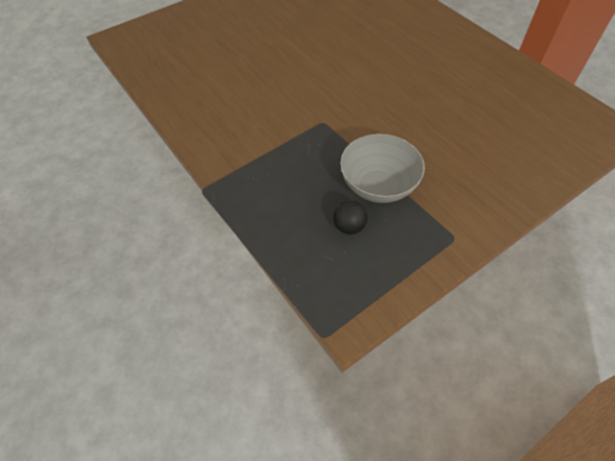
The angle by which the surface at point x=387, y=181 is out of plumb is 90°.
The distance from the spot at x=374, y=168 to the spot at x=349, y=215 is 6 in.
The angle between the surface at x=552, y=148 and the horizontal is 0°.
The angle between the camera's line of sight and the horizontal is 56°.
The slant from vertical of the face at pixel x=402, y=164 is 39°.
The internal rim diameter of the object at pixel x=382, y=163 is 5 in.
